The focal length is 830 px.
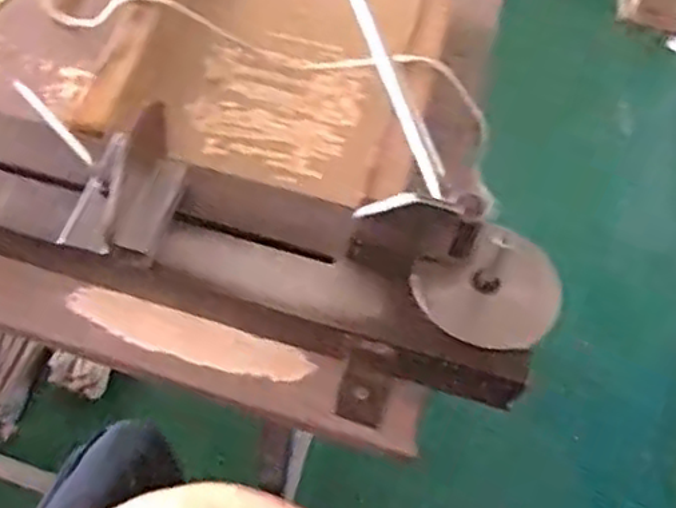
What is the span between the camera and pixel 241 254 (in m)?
0.595

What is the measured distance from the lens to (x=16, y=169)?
592mm

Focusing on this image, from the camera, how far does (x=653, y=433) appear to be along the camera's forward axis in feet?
4.604

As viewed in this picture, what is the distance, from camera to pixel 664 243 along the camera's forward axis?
167.3 cm

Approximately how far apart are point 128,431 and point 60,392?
0.477 metres

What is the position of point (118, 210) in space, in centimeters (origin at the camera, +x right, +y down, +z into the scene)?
(-15.1, -3.0, 55.2)

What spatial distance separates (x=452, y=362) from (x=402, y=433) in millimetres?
58

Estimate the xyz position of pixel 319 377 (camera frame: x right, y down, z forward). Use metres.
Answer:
(-0.015, 0.084, 0.594)

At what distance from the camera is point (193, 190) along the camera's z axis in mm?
580

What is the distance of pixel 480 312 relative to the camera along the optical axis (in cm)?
57.5

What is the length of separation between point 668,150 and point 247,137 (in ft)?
3.951

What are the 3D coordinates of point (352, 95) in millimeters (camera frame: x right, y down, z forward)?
(11, -139, 714)

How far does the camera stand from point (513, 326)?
22.31 inches

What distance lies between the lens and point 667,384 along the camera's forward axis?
1460mm

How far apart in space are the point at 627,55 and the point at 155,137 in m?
1.382

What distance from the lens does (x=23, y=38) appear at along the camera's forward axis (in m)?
0.722
